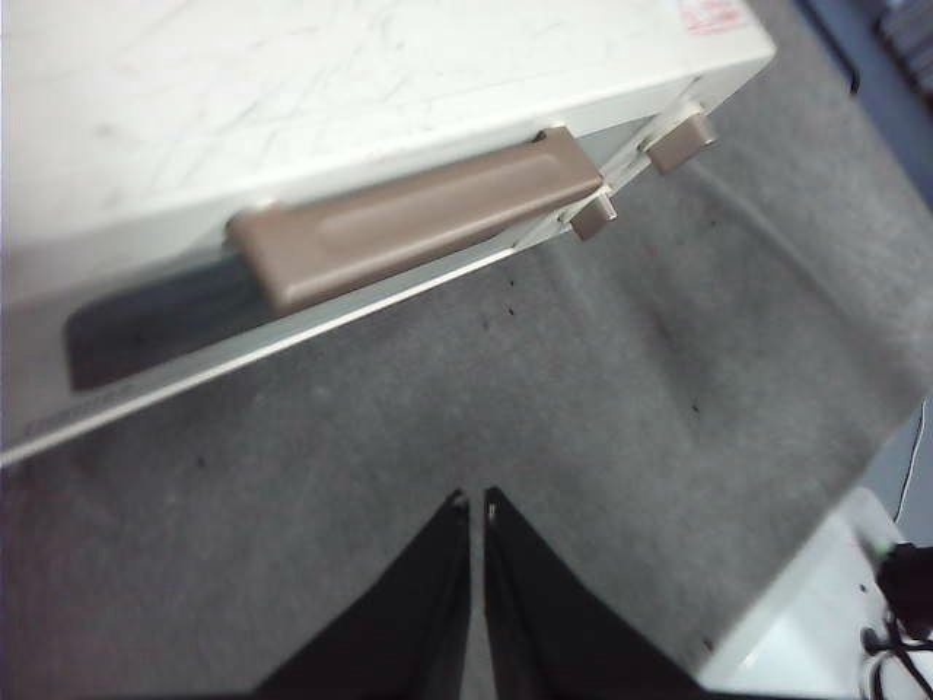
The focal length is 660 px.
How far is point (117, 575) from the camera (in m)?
0.299
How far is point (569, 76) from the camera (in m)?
0.239
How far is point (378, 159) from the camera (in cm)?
19.1
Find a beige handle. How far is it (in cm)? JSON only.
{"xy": [309, 254], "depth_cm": 18.1}
